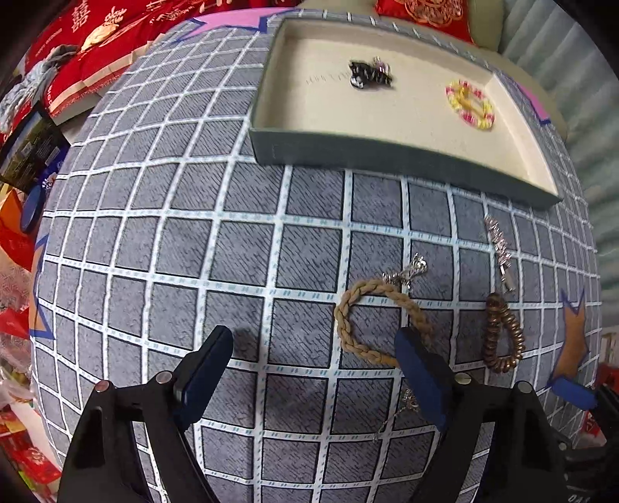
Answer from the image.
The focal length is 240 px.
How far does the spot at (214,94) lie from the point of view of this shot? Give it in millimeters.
About 162mm.
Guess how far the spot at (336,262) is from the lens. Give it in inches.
About 5.5in.
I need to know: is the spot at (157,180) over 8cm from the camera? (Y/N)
Y.
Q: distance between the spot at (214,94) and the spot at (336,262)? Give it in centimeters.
About 18.5cm.
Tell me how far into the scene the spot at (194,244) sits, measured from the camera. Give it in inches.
About 5.3in.
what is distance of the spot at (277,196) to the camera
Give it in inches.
About 5.7in.
